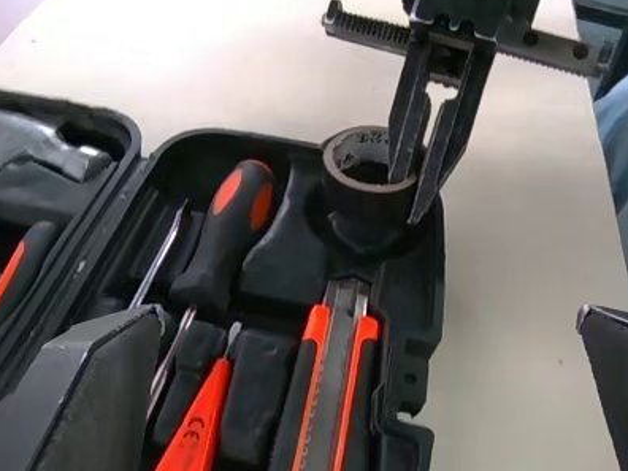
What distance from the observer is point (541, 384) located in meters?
0.25

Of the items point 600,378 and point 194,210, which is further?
point 194,210

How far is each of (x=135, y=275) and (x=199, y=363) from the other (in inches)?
2.24

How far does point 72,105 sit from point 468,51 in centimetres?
19.8

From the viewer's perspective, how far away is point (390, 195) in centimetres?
25.9

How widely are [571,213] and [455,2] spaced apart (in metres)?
0.14

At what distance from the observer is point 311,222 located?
0.28m

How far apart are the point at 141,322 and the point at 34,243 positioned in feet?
0.62

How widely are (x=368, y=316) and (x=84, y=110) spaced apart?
0.18 m

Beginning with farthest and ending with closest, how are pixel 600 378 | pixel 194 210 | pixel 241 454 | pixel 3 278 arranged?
pixel 194 210 → pixel 3 278 → pixel 241 454 → pixel 600 378

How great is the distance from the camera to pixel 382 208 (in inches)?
10.36

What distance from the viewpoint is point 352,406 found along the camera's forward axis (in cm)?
21.6

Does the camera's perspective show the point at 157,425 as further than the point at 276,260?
No

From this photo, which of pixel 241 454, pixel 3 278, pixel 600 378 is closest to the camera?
pixel 600 378

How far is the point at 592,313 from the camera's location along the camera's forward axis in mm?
101

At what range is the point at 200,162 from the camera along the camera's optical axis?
0.32 meters

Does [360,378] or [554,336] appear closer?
[360,378]

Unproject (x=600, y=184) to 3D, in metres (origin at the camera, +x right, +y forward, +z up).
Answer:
(0.157, 0.345, 0.028)

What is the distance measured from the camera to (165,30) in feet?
1.45

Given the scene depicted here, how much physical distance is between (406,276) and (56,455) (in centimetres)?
20.6

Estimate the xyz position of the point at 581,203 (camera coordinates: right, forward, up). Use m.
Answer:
(0.141, 0.332, 0.017)

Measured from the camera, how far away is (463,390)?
248mm

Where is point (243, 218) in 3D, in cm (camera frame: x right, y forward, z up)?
(-3.1, 27.8, 0.7)
